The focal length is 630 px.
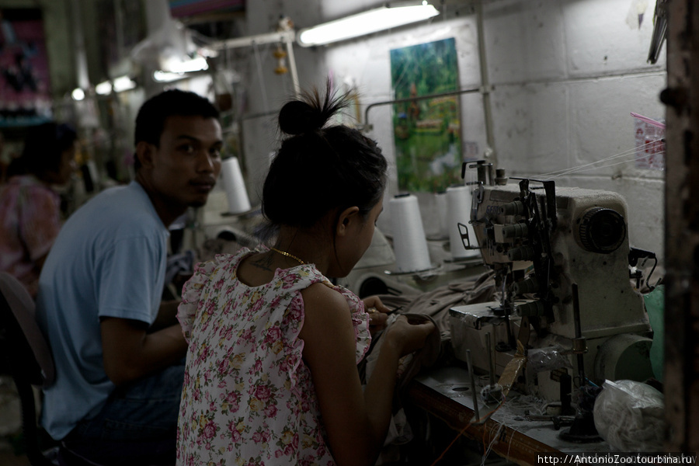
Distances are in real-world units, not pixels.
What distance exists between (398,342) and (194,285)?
1.57 feet

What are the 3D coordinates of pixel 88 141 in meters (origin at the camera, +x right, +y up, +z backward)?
(-2.96, 1.04, -7.20)

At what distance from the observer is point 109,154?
7.45 metres

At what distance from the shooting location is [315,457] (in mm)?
1223

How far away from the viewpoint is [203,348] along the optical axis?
1282 mm

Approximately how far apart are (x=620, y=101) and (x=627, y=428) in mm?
1216

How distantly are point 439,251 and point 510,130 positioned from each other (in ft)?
1.74

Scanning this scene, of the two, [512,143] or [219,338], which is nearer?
[219,338]

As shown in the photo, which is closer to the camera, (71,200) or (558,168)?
(558,168)

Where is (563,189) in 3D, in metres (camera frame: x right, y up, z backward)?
(0.47, 0.10, -1.40)

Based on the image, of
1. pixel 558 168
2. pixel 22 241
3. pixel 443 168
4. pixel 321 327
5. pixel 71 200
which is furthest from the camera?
pixel 71 200

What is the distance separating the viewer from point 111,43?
7473 millimetres

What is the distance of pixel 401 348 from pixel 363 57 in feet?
7.00

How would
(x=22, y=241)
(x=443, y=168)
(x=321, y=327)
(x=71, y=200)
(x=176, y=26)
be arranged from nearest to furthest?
(x=321, y=327)
(x=443, y=168)
(x=22, y=241)
(x=176, y=26)
(x=71, y=200)

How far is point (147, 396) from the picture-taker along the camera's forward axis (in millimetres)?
1834

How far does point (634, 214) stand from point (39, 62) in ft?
30.5

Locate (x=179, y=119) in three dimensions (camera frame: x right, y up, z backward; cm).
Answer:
(-59, 39, -218)

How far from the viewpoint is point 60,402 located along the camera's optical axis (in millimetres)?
1833

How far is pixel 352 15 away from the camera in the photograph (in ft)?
8.15

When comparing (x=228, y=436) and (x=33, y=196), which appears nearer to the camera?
(x=228, y=436)

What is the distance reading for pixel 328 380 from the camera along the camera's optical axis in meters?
1.17

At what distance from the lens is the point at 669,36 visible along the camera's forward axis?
28.4 inches

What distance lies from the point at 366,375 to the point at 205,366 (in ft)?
1.48
